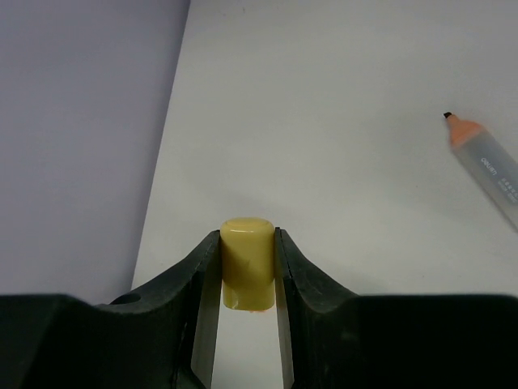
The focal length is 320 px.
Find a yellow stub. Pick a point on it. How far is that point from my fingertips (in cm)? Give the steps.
Where the fingertips would meet: at (249, 238), depth ~ 14.9 cm
Yellow stub: at (247, 237), depth ~ 13.3 cm
Forward = object depth - fingertip depth = 13.3 - 14.9 = -1.6 cm
Right of the fingertips ~ 0.0 cm
Down from the fingertips ~ -0.3 cm
Total distance = sqrt(forward**2 + right**2 + down**2) = sqrt((-1.6)**2 + 0.0**2 + (-0.3)**2) = 1.6 cm
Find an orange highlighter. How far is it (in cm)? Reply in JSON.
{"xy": [481, 154], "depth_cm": 23.1}
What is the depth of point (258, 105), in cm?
41.9
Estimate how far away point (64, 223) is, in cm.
56.1
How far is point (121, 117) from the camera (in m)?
0.586
